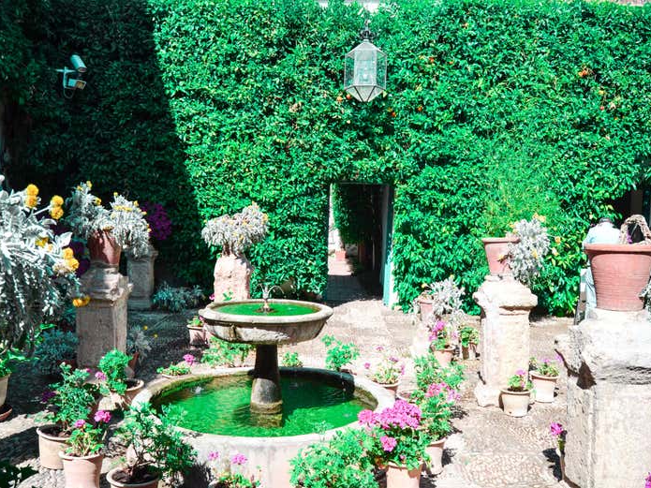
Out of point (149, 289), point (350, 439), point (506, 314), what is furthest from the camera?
point (149, 289)

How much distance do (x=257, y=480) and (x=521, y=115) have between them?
821 cm

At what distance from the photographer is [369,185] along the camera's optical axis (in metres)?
14.7

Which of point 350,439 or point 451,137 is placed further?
point 451,137

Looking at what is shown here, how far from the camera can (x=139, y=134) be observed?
9.77 metres

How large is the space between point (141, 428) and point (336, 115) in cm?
733

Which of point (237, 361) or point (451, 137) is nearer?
point (237, 361)

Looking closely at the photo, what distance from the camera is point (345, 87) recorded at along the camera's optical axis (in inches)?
357

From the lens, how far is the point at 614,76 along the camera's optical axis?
31.8 ft

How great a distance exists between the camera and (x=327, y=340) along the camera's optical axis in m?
5.71

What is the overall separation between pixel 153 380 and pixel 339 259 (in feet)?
47.6

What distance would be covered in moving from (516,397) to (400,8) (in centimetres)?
721

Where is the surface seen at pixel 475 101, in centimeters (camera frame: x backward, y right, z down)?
(-976, 260, -248)

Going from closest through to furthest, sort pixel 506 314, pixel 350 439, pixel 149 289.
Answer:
pixel 350 439 → pixel 506 314 → pixel 149 289

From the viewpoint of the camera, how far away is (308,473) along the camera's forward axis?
326 centimetres

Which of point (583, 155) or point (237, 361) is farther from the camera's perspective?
point (583, 155)

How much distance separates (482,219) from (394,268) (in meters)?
1.77

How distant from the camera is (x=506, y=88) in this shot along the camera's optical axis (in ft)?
32.1

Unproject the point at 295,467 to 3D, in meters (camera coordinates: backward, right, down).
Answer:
(-3.31, -0.18, 1.33)

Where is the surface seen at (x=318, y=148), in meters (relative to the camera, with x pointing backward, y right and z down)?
(-9.80, -0.12, -1.67)

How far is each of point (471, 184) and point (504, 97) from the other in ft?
5.30

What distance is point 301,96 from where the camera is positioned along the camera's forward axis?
9831 millimetres

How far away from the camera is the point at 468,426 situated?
5039 mm
